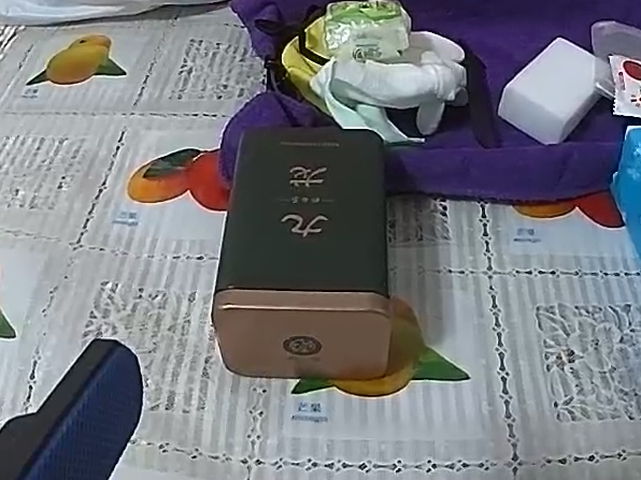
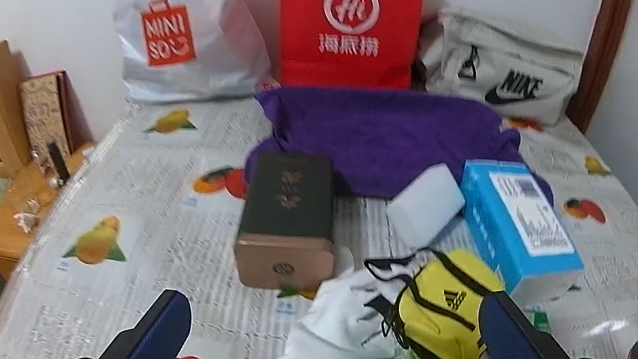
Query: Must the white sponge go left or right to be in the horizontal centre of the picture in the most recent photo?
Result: Left.
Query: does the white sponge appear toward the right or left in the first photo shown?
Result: Right.
